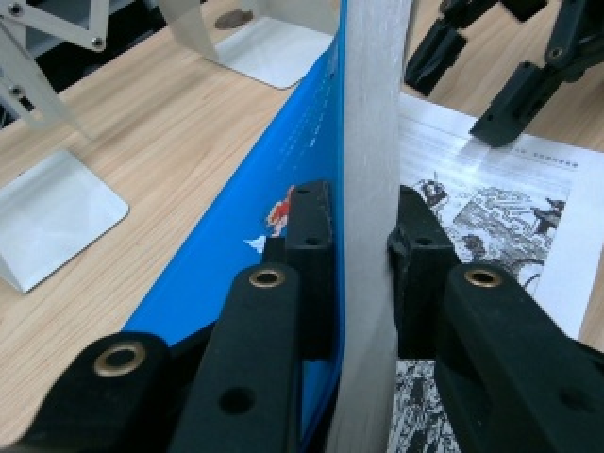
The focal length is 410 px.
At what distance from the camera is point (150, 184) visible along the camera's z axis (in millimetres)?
308

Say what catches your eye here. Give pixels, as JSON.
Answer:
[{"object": "blue cover", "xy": [253, 234]}]

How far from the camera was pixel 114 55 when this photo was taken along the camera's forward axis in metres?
2.116

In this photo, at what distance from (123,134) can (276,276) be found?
0.334 m

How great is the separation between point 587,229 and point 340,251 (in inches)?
6.82

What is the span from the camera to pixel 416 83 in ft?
0.802

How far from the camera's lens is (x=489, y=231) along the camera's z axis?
0.206m

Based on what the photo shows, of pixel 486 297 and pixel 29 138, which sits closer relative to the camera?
pixel 486 297

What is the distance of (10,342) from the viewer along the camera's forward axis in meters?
0.245

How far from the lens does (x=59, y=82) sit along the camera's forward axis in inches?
77.96

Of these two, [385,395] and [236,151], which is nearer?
[385,395]

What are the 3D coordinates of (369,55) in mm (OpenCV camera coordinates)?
(16, -41, 97)

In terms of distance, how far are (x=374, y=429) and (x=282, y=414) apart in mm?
47

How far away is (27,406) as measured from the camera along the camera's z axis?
0.216m

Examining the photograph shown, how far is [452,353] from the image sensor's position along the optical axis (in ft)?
0.246

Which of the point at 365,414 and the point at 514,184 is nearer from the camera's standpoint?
the point at 365,414

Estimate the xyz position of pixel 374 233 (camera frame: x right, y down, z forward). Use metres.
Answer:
(0.016, 0.002, 0.091)

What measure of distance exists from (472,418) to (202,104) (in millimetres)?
347
